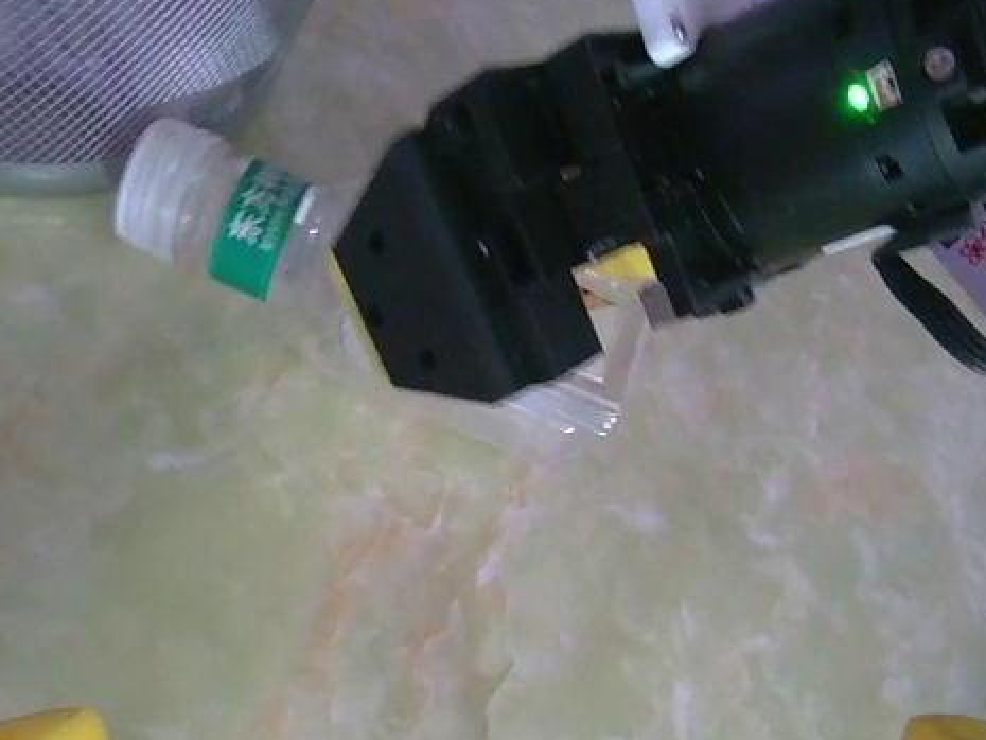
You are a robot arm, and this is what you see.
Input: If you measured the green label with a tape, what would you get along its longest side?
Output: Around 3.6 centimeters, longest side.
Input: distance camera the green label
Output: About 23.7 centimeters.
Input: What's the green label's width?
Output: roughly 1.8 centimeters
